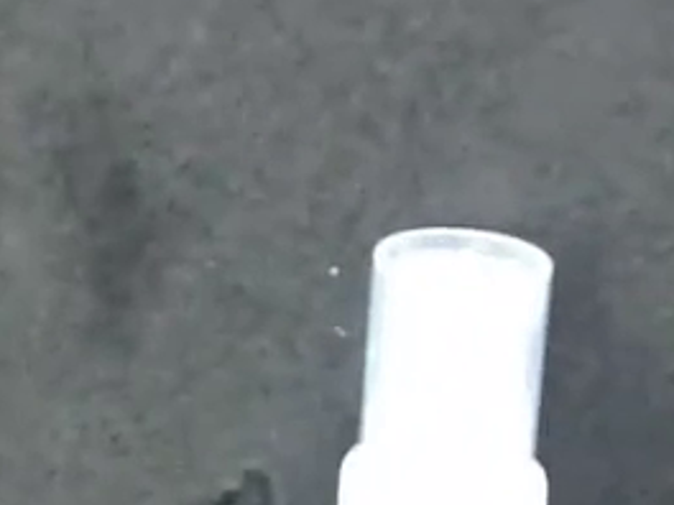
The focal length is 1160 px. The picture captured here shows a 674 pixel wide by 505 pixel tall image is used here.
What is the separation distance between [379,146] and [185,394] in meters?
0.036

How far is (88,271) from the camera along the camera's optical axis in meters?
0.127

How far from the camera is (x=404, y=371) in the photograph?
0.114 metres

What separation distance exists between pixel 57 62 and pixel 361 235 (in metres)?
0.036

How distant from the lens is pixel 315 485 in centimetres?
13.7

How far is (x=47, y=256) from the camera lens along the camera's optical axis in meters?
0.126

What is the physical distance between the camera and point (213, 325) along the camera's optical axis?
130 millimetres

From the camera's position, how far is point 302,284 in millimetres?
128

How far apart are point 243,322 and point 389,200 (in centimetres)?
2.1

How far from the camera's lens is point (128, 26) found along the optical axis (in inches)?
4.66

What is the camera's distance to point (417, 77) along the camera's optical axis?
0.121 m

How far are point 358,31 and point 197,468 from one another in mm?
54

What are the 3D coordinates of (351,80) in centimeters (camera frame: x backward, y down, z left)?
(-12.1, -1.8, -0.1)

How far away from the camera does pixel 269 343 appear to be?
13.1 cm

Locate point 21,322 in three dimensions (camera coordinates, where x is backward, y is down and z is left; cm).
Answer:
(-12.9, 0.8, 3.5)

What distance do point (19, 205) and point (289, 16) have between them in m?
0.035

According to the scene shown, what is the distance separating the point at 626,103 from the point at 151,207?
0.168 ft

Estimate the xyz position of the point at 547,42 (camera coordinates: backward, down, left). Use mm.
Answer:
(-120, -21, -21)
